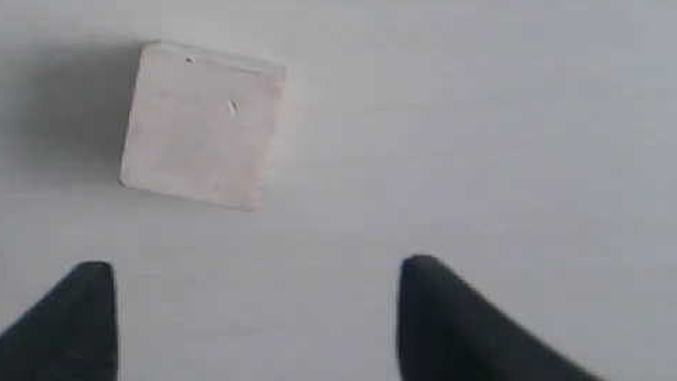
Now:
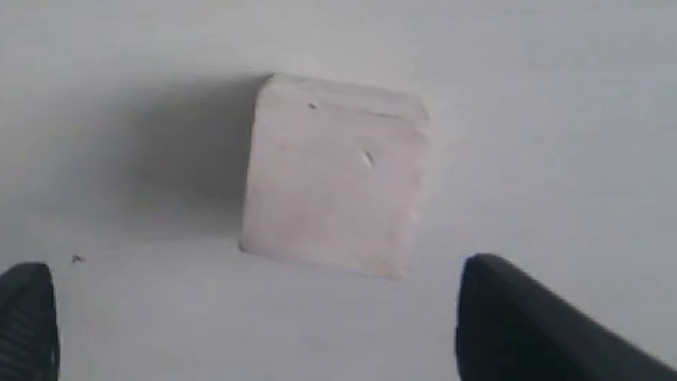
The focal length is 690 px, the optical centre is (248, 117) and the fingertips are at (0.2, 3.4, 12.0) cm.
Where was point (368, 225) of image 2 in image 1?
[230, 163]
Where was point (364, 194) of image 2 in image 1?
[228, 137]
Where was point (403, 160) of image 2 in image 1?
[262, 109]
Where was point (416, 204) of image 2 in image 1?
[271, 146]
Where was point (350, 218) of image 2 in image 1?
[215, 157]
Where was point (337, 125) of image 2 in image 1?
[208, 77]
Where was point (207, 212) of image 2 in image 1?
[87, 161]
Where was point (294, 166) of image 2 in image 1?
[169, 110]
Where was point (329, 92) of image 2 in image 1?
[203, 51]
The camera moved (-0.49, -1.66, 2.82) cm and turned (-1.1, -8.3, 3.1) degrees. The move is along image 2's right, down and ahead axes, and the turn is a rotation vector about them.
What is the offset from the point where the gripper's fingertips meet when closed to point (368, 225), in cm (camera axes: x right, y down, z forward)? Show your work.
Same point in image 1: (230, 163)
Lens distortion: small
Corrected for the turn = (230, 163) rotated by (1.1, 8.3, -3.1) degrees = (332, 148)
Shift in y = 148 - 225 = -77 px
Pixels from centre = 148 - 117 = 31 px
Depth = (focal length * move down - pixels from centre * move ahead) / shift = (690 * (-1.66) - 31 * 2.82) / (-77) = (-1145.4 - 87.42) / (-77) = -1232.82 / (-77) = 16.0 cm
Right of the camera = (x - centre x) * depth / focal length = (368 - 248) * 16.0 / 690 = 2.8 cm
Down from the camera = (y - centre y) * depth / focal length = (225 - 117) * 16.0 / 690 = 2.5 cm
From the fingertips = (right, down, depth) - fingertips = (2.8, 2.5, 16.0) - (0.2, 3.4, 12.0) = (2.6, -0.9, 4.0) cm
Would the fingertips close on that exact spot? no
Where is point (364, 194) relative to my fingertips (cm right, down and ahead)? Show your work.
Same point in image 1: (228, 137)
Lens distortion: small
Corrected for the turn = (228, 137) rotated by (1.1, 8.3, -3.1) degrees = (329, 122)
Shift in y = 122 - 194 = -72 px
Pixels from centre = 122 - 117 = 5 px
Depth = (focal length * move down - pixels from centre * move ahead) / shift = (690 * (-1.66) - 5 * 2.82) / (-72) = (-1145.4 - 14.1) / (-72) = -1159.5 / (-72) = 16.1 cm
Right of the camera = (x - centre x) * depth / focal length = (364 - 248) * 16.1 / 690 = 2.7 cm
Down from the camera = (y - centre y) * depth / focal length = (194 - 117) * 16.1 / 690 = 1.8 cm
From the fingertips = (right, down, depth) - fingertips = (2.7, 1.8, 16.1) - (0.2, 3.4, 12.0) = (2.5, -1.6, 4.1) cm
Would the fingertips close on that exact spot? no
